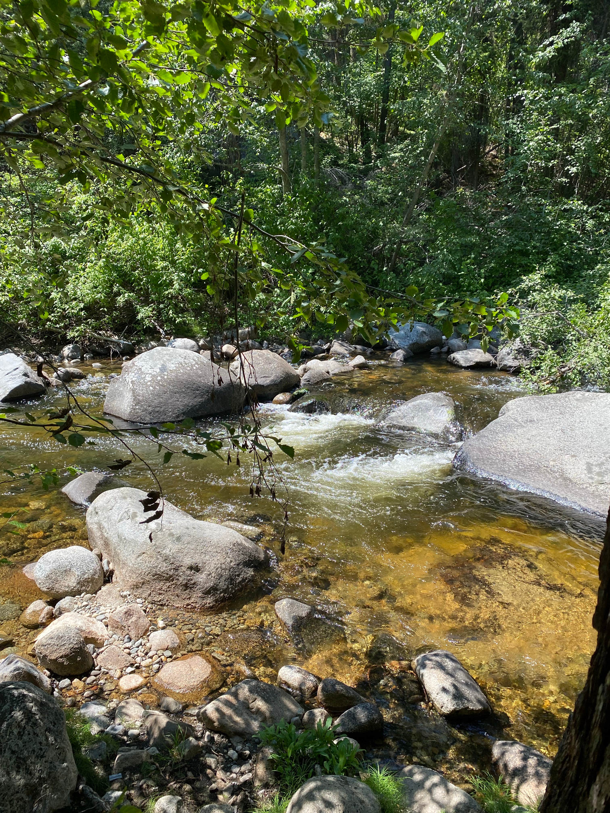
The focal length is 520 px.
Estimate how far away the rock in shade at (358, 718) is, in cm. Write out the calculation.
Edges: (333, 725), (383, 717)
Physical size ≈ 30.3 cm
Apparent size = √((383 − 333)² + (725 − 717)²) = 51 px
Depth = focal length × physical size ÷ apparent size = 520 × 30.3 ÷ 51 = 308.9 cm
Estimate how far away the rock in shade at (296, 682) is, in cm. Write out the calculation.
Edges: (278, 670), (316, 692)
Physical size ≈ 29.0 cm
Apparent size = √((316 − 278)² + (692 − 670)²) = 44 px
Depth = focal length × physical size ÷ apparent size = 520 × 29.0 ÷ 44 = 342.7 cm
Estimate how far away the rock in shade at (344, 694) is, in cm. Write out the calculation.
Edges: (322, 680), (366, 701)
Physical size ≈ 31.0 cm
Apparent size = √((366 − 322)² + (701 − 680)²) = 49 px
Depth = focal length × physical size ÷ apparent size = 520 × 31.0 ÷ 49 = 329.0 cm
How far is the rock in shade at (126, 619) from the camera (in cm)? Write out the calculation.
Edges: (107, 623), (150, 623)
Physical size ≈ 31.8 cm
Apparent size = 150 − 107 = 43 px
Depth = focal length × physical size ÷ apparent size = 520 × 31.8 ÷ 43 = 384.6 cm
